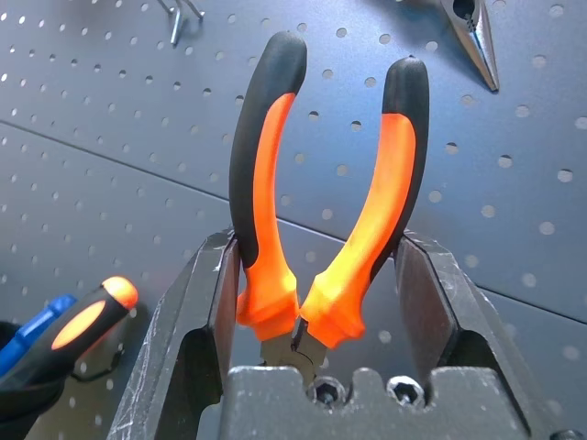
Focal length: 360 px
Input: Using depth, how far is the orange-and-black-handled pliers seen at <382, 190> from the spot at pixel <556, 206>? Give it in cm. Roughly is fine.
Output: 10 cm
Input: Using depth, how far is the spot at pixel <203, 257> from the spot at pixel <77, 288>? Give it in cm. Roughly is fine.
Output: 18 cm
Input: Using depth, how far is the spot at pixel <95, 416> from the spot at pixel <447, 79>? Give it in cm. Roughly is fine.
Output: 29 cm
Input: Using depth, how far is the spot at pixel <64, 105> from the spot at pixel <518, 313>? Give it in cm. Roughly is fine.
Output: 33 cm
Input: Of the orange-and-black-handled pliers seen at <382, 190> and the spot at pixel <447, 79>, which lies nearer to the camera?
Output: The orange-and-black-handled pliers seen at <382, 190>
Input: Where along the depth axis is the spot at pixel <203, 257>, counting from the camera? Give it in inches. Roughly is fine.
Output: 4 in
